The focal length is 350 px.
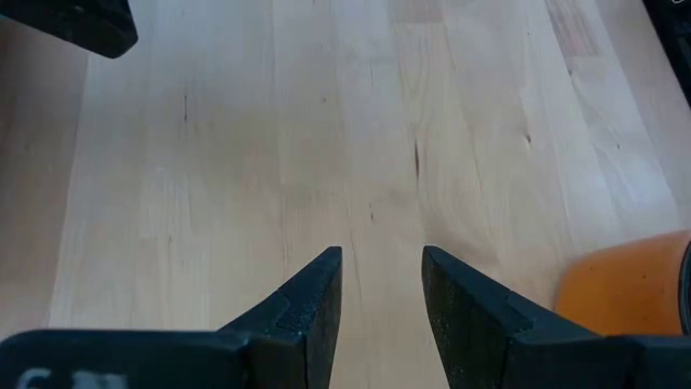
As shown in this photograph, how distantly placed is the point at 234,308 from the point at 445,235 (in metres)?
0.144

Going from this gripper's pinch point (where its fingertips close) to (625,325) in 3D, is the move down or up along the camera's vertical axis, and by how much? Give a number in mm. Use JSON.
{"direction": "down", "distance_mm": 42}

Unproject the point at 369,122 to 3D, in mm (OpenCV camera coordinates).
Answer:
(16, -56, 259)

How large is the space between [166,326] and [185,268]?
0.035 m

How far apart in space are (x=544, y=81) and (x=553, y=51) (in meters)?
0.033

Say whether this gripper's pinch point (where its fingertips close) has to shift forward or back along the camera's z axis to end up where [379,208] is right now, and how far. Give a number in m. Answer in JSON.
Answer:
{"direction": "forward", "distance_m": 0.130}

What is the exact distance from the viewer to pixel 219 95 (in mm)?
259

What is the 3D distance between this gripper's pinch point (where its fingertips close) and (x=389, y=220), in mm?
128

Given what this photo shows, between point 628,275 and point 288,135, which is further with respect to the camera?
point 288,135

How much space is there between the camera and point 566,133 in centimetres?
26.6

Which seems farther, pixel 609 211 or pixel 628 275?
pixel 609 211

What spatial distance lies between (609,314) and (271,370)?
199 mm

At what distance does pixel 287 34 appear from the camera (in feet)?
0.916

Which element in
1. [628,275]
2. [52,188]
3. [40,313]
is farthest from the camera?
[52,188]

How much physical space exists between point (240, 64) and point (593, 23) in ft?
0.996

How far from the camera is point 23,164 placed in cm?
23.4

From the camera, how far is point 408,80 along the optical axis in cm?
27.2

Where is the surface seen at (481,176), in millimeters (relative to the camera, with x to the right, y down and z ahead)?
(95, -15, 251)

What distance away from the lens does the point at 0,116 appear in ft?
0.799

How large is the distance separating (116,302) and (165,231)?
0.050 meters

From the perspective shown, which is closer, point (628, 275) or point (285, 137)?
point (628, 275)

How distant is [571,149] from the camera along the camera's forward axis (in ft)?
0.860

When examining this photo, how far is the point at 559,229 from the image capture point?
242 mm

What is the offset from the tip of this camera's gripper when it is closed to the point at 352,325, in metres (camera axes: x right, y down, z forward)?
(-0.008, 0.059, 0.105)

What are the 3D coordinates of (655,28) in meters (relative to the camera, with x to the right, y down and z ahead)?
(0.272, -0.150, 0.307)

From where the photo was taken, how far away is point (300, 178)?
242 millimetres

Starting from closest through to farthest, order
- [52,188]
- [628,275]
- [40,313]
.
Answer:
[628,275] < [40,313] < [52,188]
